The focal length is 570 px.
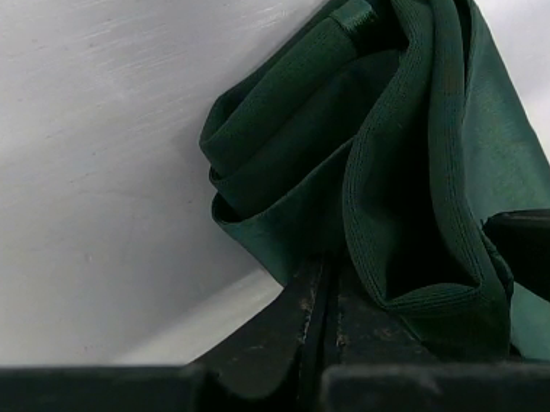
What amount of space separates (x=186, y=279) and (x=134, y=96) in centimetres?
4.9

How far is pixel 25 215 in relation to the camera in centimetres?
12.7

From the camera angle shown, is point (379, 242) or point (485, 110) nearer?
point (379, 242)

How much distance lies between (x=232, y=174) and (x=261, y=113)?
0.62 inches

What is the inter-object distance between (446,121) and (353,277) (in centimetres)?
3.9

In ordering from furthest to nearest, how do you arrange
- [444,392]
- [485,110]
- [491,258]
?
[485,110] → [491,258] → [444,392]

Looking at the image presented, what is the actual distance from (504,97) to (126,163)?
0.10 m

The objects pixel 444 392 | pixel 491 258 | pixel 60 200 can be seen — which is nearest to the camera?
pixel 444 392

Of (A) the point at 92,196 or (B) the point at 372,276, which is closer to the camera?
(B) the point at 372,276

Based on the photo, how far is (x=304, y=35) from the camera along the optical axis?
0.436 feet

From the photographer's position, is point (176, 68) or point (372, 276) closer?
point (372, 276)

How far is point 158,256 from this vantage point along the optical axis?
0.14 m

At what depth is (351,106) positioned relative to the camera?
13.5 centimetres

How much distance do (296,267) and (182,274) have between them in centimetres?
3.0

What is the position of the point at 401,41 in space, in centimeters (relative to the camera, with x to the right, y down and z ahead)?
(3.0, -3.9, 13.3)

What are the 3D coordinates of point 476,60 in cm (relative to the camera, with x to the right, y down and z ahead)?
(5.1, -3.7, 13.7)

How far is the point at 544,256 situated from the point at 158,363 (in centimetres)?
10.2

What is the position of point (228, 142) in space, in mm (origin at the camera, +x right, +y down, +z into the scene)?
(-10, -14, 132)

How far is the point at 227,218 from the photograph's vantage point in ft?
0.47

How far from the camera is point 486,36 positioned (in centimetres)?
14.9

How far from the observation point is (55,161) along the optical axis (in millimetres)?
125

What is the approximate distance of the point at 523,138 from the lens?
0.550 ft

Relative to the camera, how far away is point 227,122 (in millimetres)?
132
